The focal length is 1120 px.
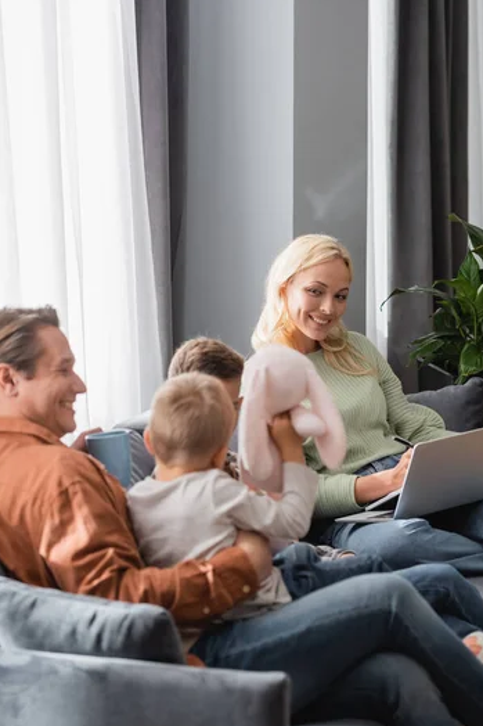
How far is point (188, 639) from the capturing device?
5.93ft

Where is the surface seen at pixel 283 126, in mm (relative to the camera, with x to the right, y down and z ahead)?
(140, -798, 3790)

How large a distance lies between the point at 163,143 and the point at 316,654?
6.89ft

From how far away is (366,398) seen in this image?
3028 mm

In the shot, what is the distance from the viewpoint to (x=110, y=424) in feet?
10.6

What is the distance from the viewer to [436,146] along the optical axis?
4452 millimetres

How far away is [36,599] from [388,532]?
4.02 feet

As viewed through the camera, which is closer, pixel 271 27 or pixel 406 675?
pixel 406 675

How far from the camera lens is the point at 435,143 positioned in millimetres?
4456

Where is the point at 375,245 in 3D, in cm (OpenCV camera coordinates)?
(54, -47, 453)

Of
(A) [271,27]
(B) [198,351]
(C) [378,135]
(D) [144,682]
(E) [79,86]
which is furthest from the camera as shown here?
(C) [378,135]

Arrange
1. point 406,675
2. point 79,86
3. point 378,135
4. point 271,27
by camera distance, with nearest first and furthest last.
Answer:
point 406,675 < point 79,86 < point 271,27 < point 378,135

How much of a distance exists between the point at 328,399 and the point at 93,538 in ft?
1.64

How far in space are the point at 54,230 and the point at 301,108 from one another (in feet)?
3.88

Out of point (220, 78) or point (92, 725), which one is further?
point (220, 78)

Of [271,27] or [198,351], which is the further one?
[271,27]

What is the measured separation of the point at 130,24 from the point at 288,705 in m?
2.31

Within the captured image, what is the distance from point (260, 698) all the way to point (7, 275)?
5.34 feet

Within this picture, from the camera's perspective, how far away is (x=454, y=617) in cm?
226

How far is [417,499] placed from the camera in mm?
2676

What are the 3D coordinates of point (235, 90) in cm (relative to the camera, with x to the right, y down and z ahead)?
(-2, -94, 387)

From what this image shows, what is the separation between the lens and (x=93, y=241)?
3.22 m

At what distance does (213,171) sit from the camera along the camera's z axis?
12.8 feet
